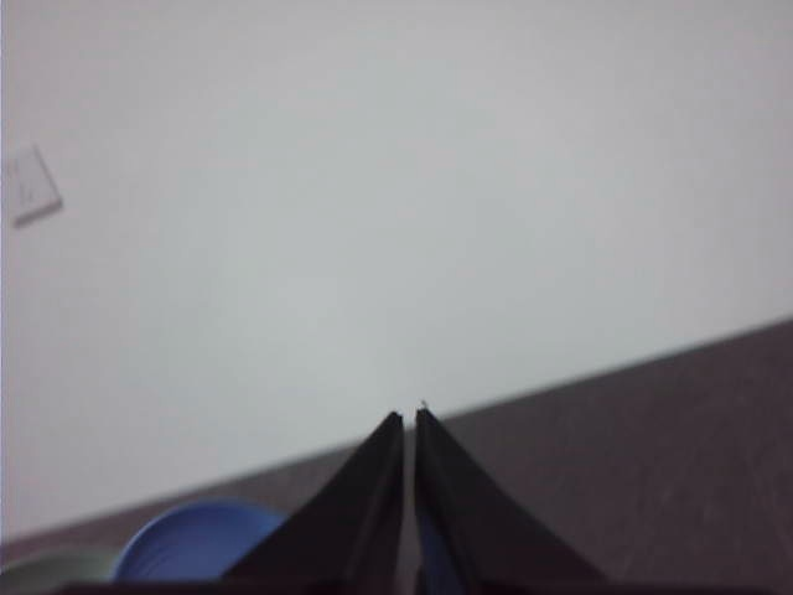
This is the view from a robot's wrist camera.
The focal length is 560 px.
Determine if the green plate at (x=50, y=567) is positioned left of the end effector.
Yes.
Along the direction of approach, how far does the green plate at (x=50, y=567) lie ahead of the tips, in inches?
8.2
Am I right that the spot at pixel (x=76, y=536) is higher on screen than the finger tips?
No.
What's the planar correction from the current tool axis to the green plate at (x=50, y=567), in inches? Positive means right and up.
(-10.4, -10.4)
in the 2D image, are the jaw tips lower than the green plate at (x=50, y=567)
No.
